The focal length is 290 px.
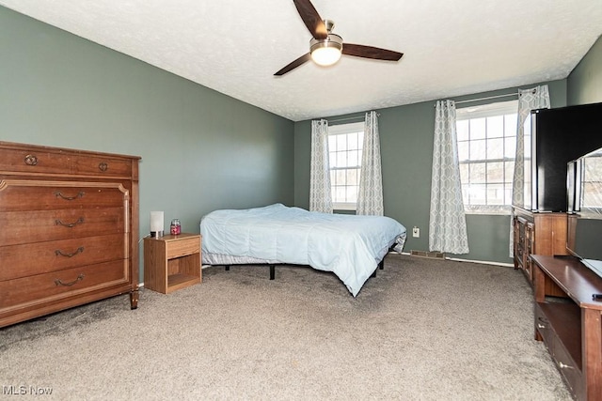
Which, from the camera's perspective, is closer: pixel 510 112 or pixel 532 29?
pixel 532 29

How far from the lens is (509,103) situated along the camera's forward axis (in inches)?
156

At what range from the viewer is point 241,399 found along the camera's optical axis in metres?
1.37

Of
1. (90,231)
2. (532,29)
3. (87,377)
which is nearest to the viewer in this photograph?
(87,377)

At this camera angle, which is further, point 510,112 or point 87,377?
point 510,112

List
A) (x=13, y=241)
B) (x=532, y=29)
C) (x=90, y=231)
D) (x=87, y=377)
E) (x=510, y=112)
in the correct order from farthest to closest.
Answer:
(x=510, y=112) → (x=532, y=29) → (x=90, y=231) → (x=13, y=241) → (x=87, y=377)

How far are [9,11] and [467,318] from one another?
435 cm

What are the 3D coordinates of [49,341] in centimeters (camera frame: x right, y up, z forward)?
(-166, -93, 190)

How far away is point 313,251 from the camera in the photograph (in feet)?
9.25

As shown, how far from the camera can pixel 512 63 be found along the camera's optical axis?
3234 mm

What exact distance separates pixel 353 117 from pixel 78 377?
4.92 m

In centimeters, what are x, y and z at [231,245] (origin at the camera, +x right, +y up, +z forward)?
(-80, -53, 335)

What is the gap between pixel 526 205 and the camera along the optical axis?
11.9ft

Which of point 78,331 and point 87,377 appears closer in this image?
point 87,377

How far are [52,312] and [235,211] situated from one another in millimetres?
2126

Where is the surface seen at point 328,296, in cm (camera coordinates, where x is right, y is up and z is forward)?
(27, -93, 278)

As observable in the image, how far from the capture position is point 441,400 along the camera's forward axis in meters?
1.36

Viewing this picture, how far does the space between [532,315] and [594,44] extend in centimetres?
267

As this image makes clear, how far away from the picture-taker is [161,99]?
3395 millimetres

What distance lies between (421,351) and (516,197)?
10.2 feet

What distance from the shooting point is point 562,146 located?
2.85 metres

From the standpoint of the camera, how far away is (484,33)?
261 centimetres

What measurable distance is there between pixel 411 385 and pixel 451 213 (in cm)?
331
